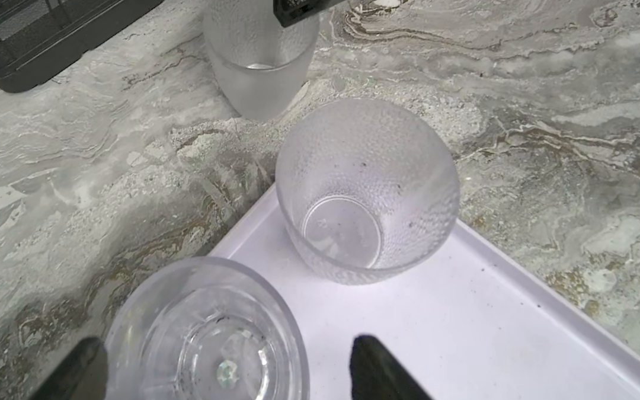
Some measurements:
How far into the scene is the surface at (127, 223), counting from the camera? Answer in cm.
Looks like 26.7 centimetres.
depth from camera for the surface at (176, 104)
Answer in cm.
The depth is 30.0 centimetres.
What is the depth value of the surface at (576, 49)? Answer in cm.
33.4 centimetres.
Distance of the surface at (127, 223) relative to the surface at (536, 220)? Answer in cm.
26.7 centimetres
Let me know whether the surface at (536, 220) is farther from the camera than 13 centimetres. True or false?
true
